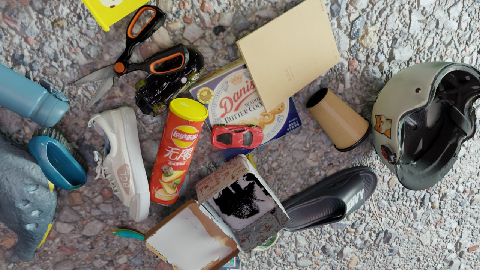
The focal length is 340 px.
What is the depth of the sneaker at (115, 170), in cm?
66.6
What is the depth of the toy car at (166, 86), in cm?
64.5
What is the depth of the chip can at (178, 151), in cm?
66.9
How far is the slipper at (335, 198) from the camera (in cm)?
82.0
